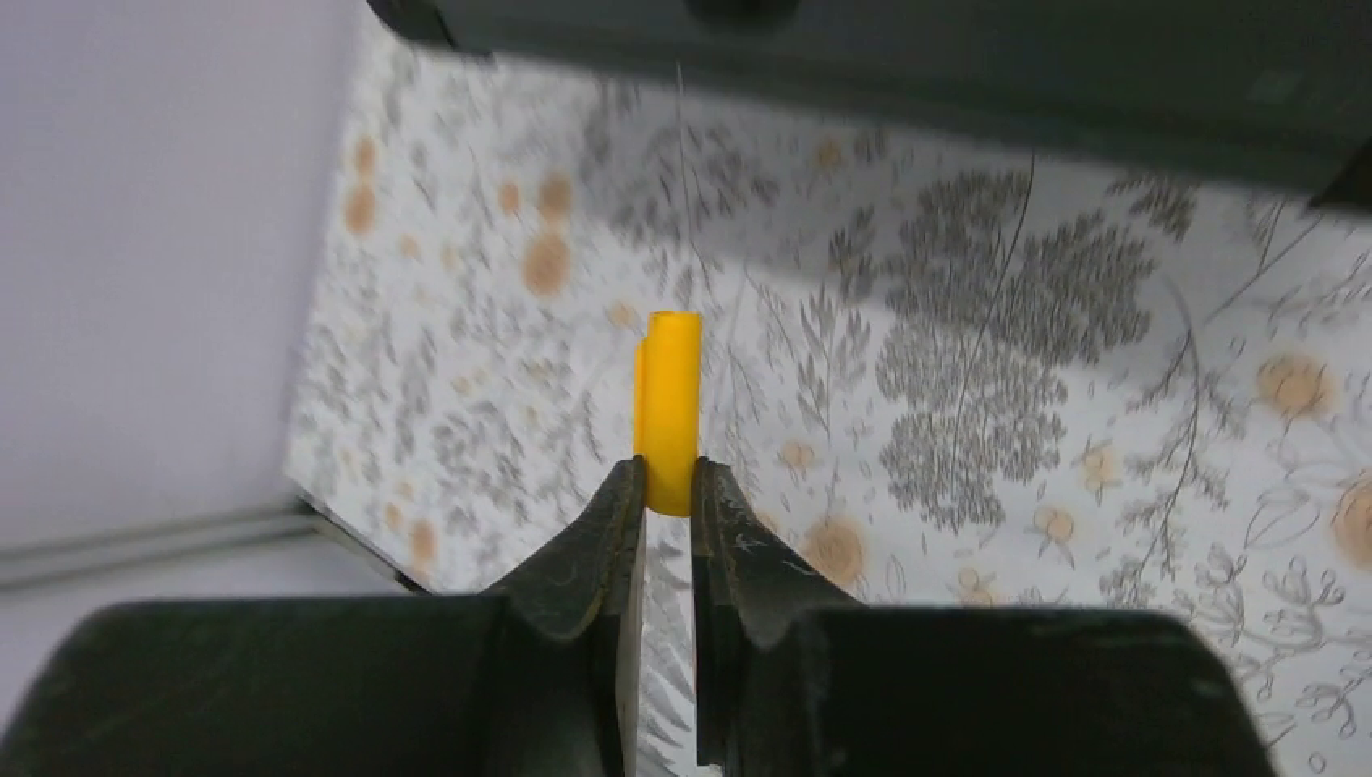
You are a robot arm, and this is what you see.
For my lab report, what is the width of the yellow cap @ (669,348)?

1.3 centimetres

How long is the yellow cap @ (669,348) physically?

4.1 centimetres

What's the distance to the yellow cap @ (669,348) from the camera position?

14.0 centimetres

